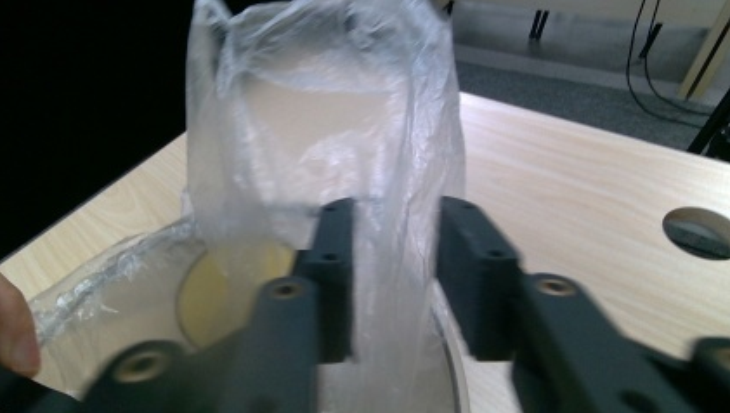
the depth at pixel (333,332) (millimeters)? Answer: 80 mm.
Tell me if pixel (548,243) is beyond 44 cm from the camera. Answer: No.
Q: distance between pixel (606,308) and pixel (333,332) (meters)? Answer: 0.260 m.
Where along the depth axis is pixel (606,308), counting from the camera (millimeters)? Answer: 265 mm.
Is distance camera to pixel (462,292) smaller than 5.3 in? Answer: Yes.
